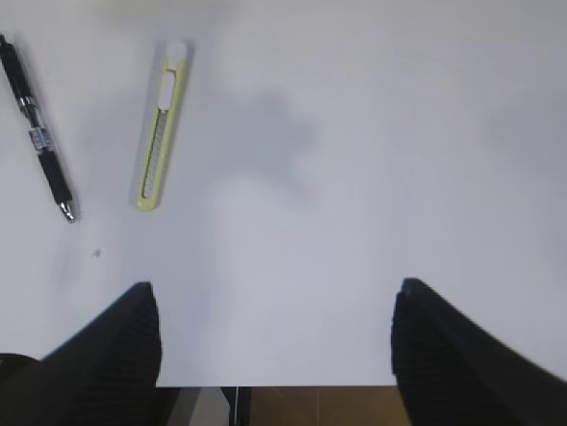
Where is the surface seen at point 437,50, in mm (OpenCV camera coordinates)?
(118, -124, 360)

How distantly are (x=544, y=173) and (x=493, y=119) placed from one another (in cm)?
5.6

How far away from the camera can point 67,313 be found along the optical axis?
0.346 meters

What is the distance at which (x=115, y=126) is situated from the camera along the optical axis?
13.73 inches

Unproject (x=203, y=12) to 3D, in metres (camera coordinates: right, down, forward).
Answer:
(-0.061, -0.152, 0.354)

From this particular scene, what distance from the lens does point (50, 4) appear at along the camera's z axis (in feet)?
1.145

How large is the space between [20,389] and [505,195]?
0.358 metres

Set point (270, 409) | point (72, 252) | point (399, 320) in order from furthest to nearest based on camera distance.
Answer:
point (270, 409)
point (72, 252)
point (399, 320)

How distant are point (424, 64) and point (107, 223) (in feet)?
0.873

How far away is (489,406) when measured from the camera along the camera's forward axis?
0.241 ft

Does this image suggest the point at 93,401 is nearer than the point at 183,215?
Yes

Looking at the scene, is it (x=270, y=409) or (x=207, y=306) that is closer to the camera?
(x=207, y=306)

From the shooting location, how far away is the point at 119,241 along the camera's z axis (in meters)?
0.348

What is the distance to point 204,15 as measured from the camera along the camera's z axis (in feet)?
1.160

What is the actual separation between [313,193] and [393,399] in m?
0.947

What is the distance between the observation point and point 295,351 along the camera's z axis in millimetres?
355

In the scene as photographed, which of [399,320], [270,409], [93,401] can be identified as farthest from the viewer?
[270,409]

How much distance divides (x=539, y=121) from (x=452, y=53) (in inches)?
3.31

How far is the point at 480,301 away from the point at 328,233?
0.125 metres

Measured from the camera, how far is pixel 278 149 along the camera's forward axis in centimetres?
35.4

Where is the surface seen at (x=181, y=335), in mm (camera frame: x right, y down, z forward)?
(-75, 90, 350)

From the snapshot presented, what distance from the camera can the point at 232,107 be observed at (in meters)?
0.353

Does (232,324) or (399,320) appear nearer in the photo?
(399,320)
